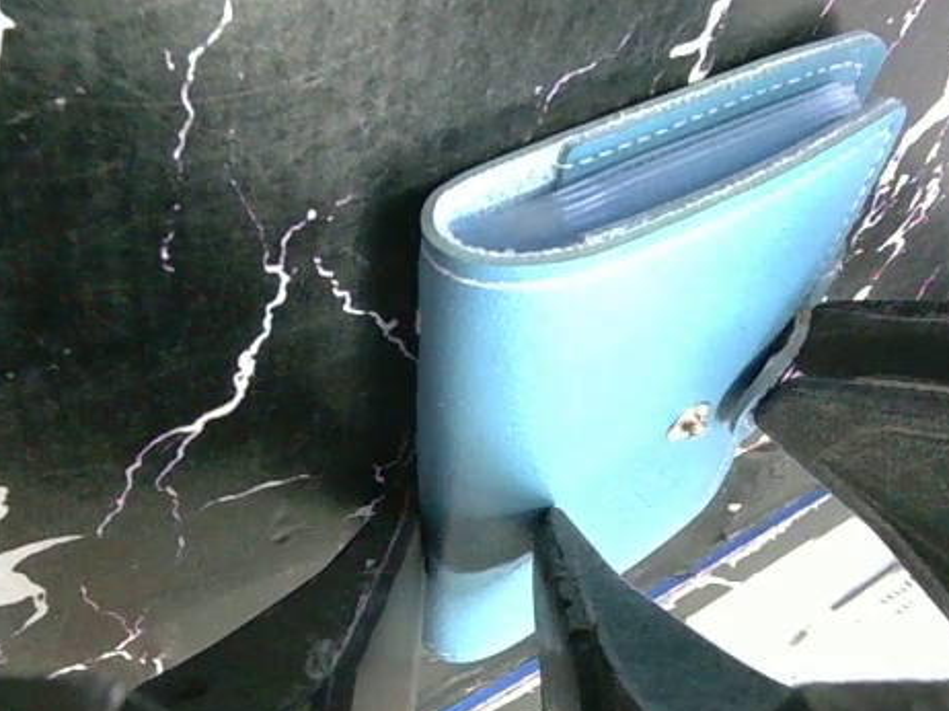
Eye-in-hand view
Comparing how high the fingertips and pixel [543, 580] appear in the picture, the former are higher.
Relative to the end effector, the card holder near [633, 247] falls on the right.
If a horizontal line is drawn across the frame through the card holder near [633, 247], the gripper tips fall below it.
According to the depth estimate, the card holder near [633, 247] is 10.3 cm from the camera.
